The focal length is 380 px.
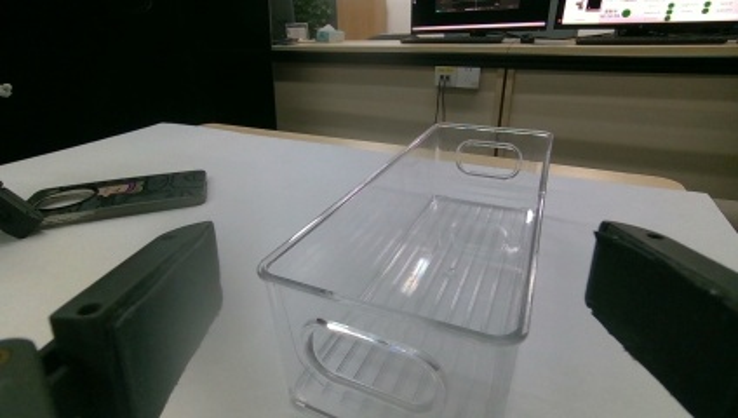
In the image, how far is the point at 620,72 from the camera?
3.880 ft

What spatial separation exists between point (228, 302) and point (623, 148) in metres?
1.512

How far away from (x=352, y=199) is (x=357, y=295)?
64mm

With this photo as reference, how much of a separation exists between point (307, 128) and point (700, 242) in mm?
1722

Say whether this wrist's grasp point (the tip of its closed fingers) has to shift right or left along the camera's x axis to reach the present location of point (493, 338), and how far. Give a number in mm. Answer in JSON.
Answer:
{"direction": "right", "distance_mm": 28}

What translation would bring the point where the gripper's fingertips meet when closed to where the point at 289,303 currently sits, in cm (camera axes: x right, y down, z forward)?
(-3.9, 3.0, 3.2)

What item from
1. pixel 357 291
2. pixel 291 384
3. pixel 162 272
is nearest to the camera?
pixel 162 272

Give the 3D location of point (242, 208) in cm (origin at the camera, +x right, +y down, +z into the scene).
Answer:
(-12.1, 0.0, 36.4)

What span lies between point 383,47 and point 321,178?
1.205 metres

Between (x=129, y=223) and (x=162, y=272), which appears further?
(x=129, y=223)

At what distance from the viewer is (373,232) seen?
0.802 feet

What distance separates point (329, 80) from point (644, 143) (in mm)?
1252

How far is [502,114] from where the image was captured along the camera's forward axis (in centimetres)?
146.7

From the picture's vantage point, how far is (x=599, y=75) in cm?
127.6

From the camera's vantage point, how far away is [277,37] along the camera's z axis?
2050mm

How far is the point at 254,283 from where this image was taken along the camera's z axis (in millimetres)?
259

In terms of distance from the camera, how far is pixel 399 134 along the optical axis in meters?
1.669

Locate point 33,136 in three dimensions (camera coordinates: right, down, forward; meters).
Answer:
(-0.852, -0.182, 0.957)

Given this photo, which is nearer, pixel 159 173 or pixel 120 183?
pixel 120 183

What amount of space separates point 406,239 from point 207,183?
249 millimetres

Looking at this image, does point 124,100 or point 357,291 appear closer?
point 357,291

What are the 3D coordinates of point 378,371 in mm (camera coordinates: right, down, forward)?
(5, 77, 178)

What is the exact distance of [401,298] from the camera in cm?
24.1

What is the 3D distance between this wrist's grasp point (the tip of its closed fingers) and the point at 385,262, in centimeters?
16.0

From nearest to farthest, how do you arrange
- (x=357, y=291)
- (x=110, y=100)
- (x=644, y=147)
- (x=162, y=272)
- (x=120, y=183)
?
(x=162, y=272) < (x=357, y=291) < (x=120, y=183) < (x=110, y=100) < (x=644, y=147)

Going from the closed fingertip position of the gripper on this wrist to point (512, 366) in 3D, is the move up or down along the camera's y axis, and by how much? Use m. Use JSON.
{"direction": "down", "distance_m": 0.043}

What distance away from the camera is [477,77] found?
1.422 meters
